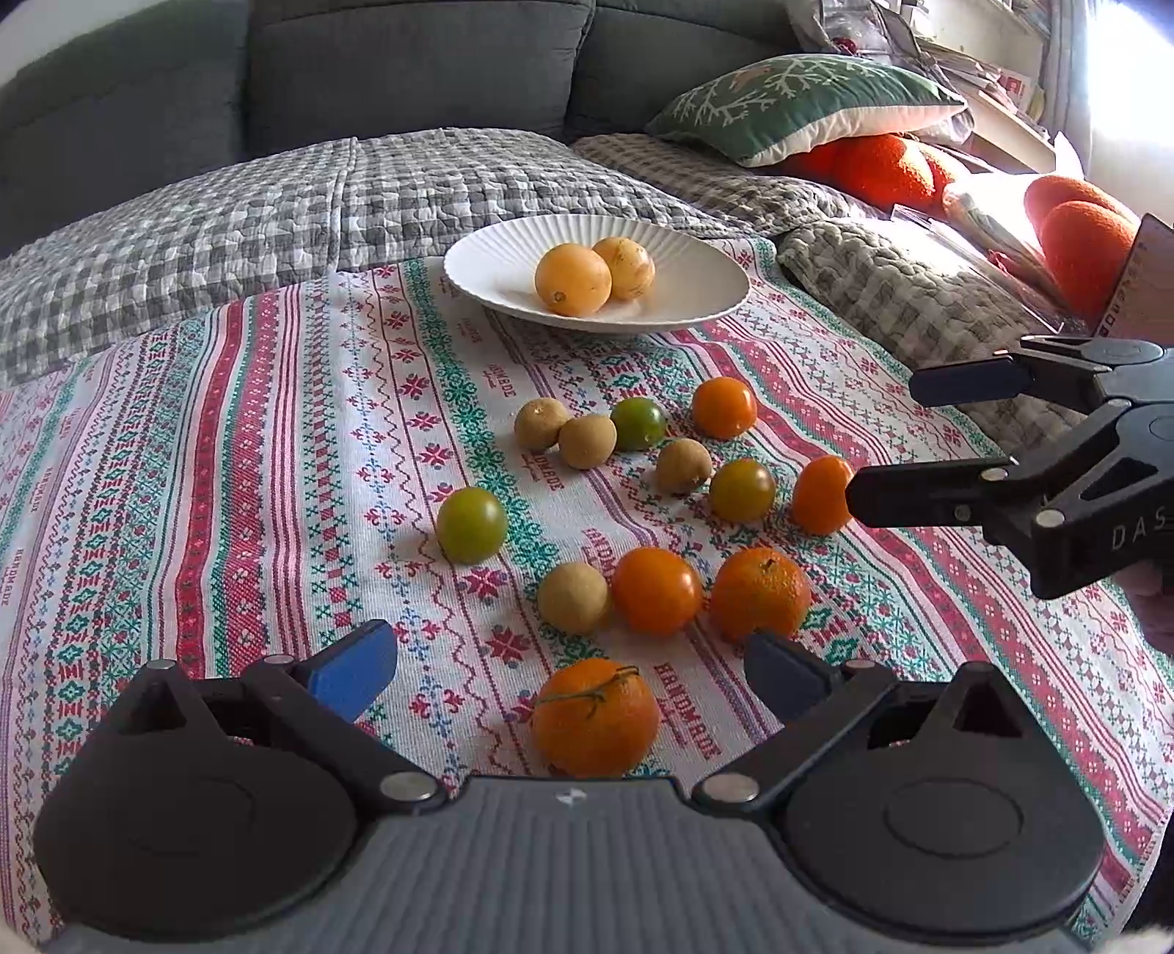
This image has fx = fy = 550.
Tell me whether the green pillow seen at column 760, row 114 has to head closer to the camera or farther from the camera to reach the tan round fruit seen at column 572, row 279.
Closer.
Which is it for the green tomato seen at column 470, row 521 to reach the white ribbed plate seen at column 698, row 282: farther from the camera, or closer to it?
Farther.
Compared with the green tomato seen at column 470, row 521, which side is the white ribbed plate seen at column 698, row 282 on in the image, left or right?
Right.
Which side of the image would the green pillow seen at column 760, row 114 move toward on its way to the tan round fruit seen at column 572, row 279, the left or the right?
Left.
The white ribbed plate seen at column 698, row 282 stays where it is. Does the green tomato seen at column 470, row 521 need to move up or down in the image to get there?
Up.
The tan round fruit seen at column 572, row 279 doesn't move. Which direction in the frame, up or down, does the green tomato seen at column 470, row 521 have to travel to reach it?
Up.
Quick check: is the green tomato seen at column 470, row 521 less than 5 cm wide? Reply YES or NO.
YES.
